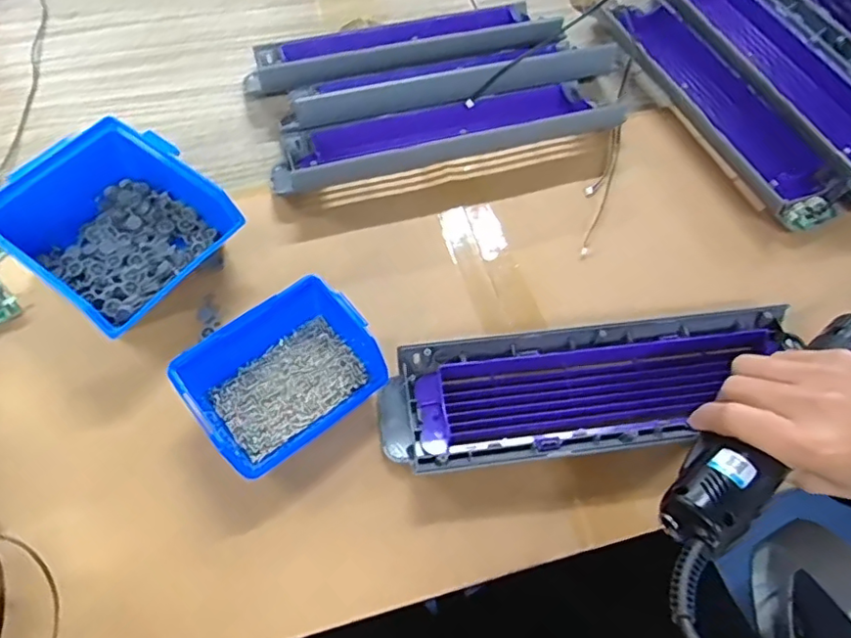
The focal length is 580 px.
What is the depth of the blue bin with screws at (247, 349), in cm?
36.3
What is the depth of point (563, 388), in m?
0.370
